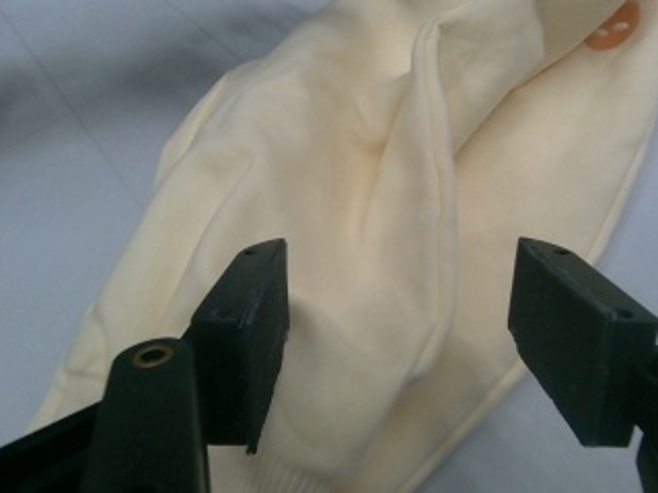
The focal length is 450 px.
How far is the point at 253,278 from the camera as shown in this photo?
0.085m

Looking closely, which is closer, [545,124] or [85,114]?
[545,124]

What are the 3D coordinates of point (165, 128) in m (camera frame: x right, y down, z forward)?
(-0.087, -0.063, 0.245)

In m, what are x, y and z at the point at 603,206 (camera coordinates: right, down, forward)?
(0.104, -0.015, 0.161)

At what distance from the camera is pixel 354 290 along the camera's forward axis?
0.141m

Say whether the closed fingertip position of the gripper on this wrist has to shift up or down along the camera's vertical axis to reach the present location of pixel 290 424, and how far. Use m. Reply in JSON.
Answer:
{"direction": "down", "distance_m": 0.036}

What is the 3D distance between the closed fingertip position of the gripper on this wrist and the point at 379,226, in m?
0.049

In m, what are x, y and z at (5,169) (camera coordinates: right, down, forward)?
(-0.172, -0.041, 0.249)

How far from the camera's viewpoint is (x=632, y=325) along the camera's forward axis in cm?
6.4

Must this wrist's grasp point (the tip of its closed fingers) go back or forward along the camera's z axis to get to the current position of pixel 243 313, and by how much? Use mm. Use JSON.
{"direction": "back", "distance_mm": 39}

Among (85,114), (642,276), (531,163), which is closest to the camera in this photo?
(642,276)

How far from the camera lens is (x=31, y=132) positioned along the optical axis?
0.263 m

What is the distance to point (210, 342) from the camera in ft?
0.231

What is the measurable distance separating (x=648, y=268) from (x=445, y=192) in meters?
0.080

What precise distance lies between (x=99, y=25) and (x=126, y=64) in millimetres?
62

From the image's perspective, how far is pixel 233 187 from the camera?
15.7 cm

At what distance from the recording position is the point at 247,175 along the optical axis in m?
0.155

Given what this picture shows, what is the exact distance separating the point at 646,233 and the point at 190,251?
6.52 inches

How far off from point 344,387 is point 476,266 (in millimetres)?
70

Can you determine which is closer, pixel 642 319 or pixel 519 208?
pixel 642 319

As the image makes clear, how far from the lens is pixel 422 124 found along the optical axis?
0.160 m

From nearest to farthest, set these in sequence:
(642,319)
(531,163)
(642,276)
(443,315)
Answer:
(642,319) → (443,315) → (642,276) → (531,163)

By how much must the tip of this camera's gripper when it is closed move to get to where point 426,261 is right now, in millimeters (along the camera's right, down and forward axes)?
(14, -2, 25)

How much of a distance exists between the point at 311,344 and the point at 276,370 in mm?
26

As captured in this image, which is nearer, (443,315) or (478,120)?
(443,315)

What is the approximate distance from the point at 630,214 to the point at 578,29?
89mm

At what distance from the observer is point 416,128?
0.161 metres
